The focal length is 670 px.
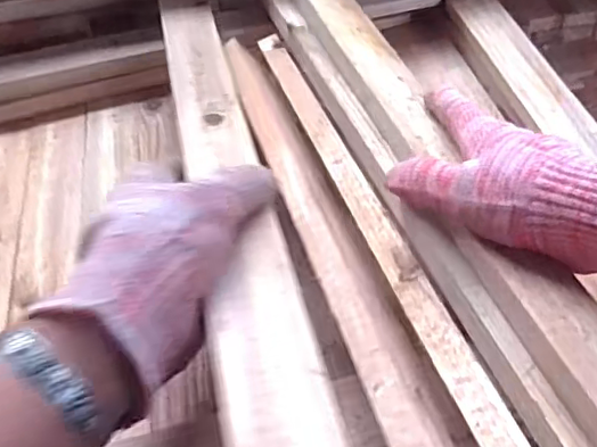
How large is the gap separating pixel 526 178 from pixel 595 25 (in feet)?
1.685

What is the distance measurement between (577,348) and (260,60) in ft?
1.146

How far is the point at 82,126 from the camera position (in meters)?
0.575

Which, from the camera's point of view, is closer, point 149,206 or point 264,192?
point 149,206

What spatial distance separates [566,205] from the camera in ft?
1.003

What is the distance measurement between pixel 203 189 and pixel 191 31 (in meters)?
0.262

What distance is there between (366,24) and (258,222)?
0.248 metres

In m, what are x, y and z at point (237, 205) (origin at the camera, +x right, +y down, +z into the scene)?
(-0.029, -0.009, 0.326)

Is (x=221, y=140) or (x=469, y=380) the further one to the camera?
(x=221, y=140)

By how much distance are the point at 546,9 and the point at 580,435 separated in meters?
0.610

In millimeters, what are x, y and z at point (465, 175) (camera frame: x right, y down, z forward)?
(87, -25, 338)

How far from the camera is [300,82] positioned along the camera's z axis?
19.77 inches

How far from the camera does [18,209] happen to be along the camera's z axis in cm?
51.3

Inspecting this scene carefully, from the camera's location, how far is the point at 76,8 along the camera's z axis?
654mm

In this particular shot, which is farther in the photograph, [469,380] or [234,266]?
[234,266]

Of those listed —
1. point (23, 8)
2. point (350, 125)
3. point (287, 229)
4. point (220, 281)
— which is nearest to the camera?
point (220, 281)

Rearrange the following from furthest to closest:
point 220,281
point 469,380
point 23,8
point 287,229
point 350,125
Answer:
point 23,8 > point 350,125 > point 287,229 > point 220,281 > point 469,380

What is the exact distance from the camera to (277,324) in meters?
0.297

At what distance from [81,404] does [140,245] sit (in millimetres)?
66

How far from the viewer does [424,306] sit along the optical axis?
1.042 ft

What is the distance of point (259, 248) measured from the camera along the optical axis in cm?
33.2

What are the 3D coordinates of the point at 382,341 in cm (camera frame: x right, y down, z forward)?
(3.9, 5.5, 30.7)

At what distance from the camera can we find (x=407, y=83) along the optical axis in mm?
462
